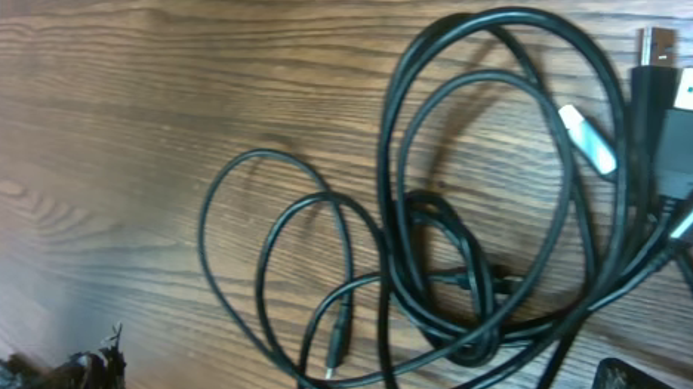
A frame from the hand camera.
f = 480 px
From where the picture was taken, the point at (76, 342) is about 45.8 centimeters away.
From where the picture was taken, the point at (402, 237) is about 21.2 centimeters away.
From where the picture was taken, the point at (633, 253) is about 16.1 centimeters away.
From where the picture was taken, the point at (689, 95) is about 15.0 centimeters away.
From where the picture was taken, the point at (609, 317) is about 18.1 centimeters away.
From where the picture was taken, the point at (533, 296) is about 19.8 centimeters away.
